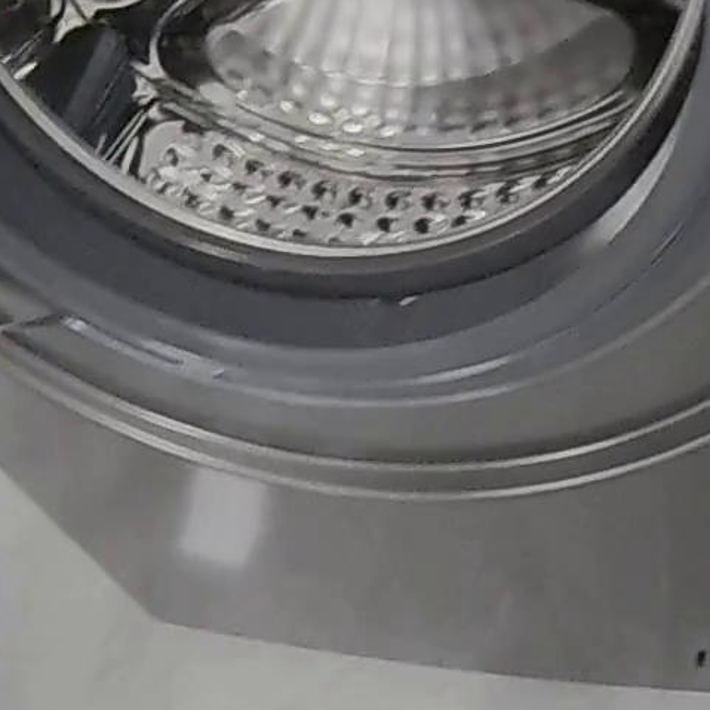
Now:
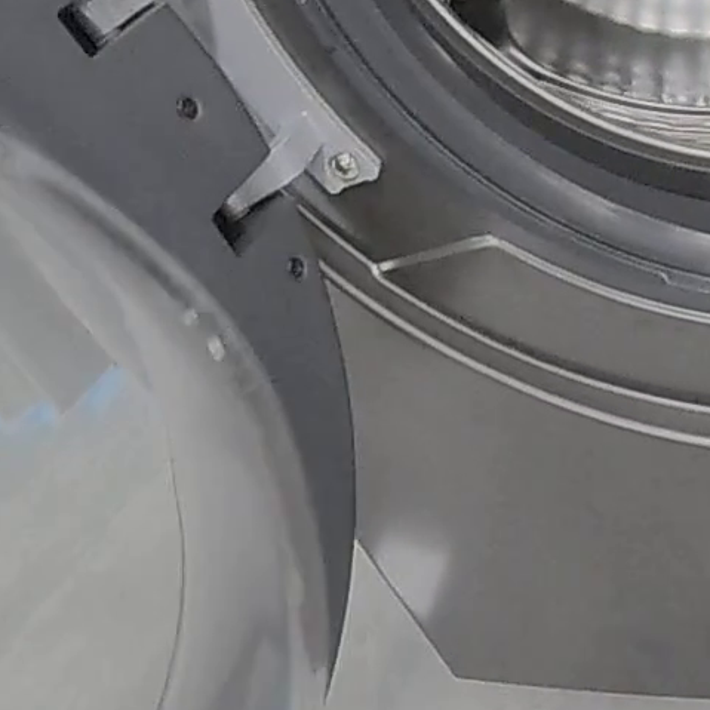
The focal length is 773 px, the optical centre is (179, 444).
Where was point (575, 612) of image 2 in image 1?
[216, 581]
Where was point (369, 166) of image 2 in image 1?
out of view
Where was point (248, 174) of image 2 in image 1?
out of view
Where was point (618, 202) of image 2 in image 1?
[170, 290]
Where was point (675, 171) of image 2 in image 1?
[225, 262]
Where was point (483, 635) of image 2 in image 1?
[145, 581]
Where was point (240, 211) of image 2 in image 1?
out of view
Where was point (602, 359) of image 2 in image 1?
[164, 407]
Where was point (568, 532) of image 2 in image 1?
[184, 523]
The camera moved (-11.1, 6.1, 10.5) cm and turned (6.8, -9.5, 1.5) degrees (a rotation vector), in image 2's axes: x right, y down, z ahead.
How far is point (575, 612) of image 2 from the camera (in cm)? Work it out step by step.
Same point in image 1: (216, 581)
Lens distortion: too large to triangulate
Depth: about 40.9 cm
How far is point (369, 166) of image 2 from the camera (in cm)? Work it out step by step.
Same point in image 1: out of view, so can't triangulate
Depth: about 27.4 cm
